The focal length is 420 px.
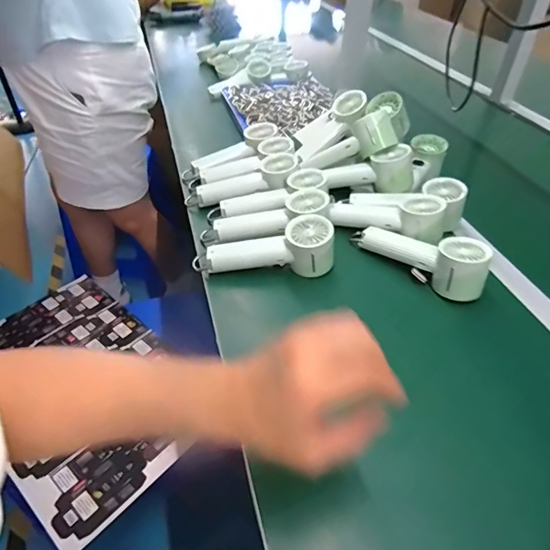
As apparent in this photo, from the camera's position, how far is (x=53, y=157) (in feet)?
3.33

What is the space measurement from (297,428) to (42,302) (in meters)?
1.12

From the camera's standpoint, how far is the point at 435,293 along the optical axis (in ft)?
1.86

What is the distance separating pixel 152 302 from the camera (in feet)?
4.18

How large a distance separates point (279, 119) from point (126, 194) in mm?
486

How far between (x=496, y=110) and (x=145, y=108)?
0.92 meters

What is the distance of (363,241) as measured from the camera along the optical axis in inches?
24.41

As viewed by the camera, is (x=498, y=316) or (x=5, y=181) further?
(x=5, y=181)

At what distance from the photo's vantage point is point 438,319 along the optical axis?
56.0cm

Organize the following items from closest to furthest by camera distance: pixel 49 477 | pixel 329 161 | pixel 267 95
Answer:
pixel 329 161
pixel 49 477
pixel 267 95

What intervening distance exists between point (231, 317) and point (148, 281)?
1.11 meters

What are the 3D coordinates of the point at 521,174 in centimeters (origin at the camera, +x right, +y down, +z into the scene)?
(66.5, -27.3, 113.8)

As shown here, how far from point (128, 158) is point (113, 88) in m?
0.18

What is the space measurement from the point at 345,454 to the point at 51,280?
1.80 meters

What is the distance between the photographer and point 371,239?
61.5cm

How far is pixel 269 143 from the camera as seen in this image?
76.1 centimetres

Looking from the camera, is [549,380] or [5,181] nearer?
[549,380]

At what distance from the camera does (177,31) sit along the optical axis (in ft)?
6.22

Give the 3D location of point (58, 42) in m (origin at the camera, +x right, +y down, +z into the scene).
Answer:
(-0.422, -0.451, 0.820)

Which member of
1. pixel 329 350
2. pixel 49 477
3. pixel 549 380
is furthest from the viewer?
pixel 49 477

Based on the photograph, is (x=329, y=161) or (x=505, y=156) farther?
(x=505, y=156)

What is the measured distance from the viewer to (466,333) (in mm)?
542

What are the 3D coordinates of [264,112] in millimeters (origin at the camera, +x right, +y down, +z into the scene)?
(-24, -355, 922)
